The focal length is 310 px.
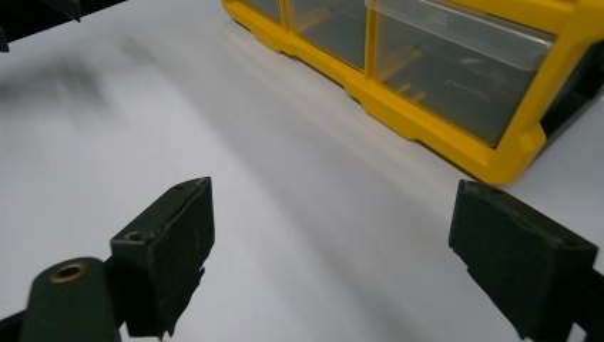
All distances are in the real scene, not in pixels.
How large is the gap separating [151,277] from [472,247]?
8.3cm

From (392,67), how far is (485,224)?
0.610 ft

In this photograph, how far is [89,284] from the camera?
0.185ft

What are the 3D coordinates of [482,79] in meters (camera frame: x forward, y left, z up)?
(0.187, -0.110, 0.056)

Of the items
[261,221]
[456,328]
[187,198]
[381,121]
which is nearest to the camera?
[187,198]

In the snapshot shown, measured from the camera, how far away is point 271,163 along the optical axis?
255mm

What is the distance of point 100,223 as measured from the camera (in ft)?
0.789

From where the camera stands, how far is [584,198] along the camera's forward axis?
0.202m

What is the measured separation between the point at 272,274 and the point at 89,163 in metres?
0.212

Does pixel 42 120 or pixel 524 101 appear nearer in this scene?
pixel 524 101

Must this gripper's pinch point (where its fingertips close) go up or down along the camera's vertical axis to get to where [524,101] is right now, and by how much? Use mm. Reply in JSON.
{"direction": "up", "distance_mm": 45}

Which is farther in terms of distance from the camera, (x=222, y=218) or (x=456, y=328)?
(x=222, y=218)

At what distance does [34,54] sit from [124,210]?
357 millimetres

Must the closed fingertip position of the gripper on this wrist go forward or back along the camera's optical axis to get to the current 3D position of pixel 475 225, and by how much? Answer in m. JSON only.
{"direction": "back", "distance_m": 0.026}

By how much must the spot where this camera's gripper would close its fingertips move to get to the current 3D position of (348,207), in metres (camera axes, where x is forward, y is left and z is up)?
(0.107, -0.024, -0.019)

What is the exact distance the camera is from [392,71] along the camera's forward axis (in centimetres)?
24.3

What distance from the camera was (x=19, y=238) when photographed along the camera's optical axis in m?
0.241

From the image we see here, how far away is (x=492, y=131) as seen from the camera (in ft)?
0.656

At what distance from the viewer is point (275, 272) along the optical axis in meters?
0.197

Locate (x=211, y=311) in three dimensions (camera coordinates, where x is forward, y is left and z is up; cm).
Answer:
(18.8, 5.5, -8.6)

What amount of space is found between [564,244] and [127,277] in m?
0.090

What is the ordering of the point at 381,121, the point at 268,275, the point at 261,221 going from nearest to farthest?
the point at 268,275 → the point at 261,221 → the point at 381,121

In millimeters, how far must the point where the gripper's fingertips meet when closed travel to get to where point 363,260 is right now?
101

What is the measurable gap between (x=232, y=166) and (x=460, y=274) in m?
0.182

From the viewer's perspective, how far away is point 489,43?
0.517 feet

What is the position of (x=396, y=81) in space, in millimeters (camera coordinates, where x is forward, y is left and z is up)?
(245, -75, 70)

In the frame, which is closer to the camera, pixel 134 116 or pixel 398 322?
pixel 398 322
